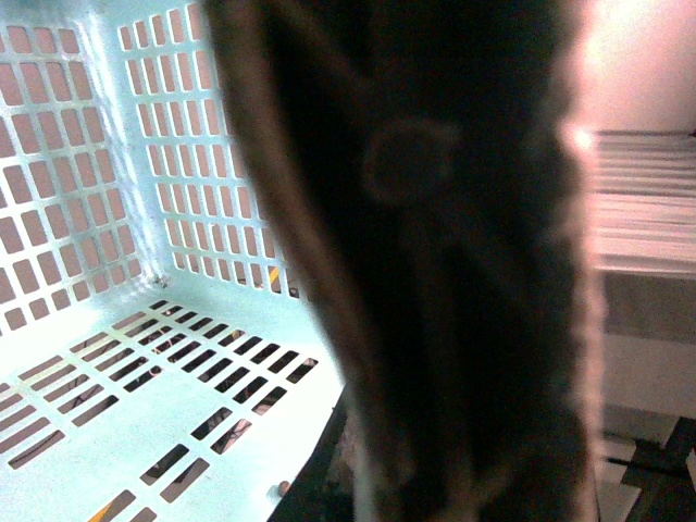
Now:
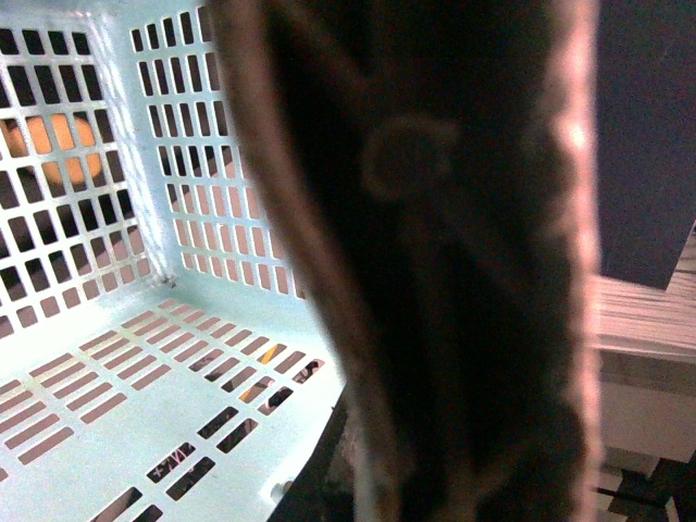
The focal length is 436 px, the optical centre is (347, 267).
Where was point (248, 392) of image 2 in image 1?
[242, 392]
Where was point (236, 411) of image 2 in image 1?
[230, 412]
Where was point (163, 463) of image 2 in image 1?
[157, 466]
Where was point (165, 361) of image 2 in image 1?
[157, 362]
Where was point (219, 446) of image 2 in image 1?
[213, 447]
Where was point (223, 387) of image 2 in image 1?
[216, 388]
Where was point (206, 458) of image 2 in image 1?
[200, 459]
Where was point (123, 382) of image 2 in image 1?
[115, 384]
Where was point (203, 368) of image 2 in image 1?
[196, 369]
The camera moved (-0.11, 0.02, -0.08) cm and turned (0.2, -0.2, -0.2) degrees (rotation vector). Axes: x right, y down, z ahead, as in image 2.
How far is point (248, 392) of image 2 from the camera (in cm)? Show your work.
In image 1: (242, 392)
Lens distortion: small
Corrected for the turn = (242, 392) rotated by (-0.2, 0.2, 0.2) degrees = (243, 393)
Shift in x = 243 - 248 = -5 px, too small to triangulate
Depth ~ 24.6 cm
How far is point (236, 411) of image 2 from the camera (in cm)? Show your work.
In image 1: (230, 412)
Lens distortion: small
Corrected for the turn = (230, 412) rotated by (-0.2, 0.2, 0.2) degrees = (231, 413)
Shift in x = 231 - 236 = -5 px, too small to triangulate
Depth ~ 23.2 cm
